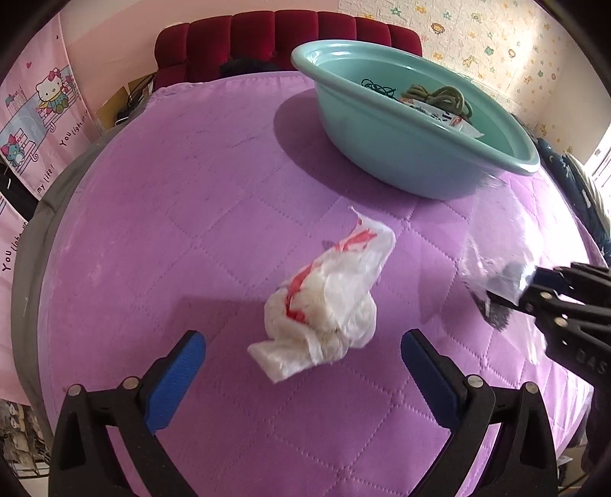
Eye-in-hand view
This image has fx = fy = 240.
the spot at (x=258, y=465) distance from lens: 10.3 centimetres
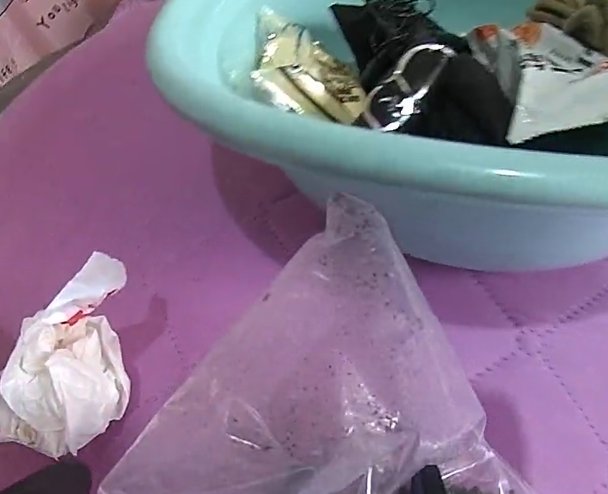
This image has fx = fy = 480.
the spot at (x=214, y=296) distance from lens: 20.3 centimetres
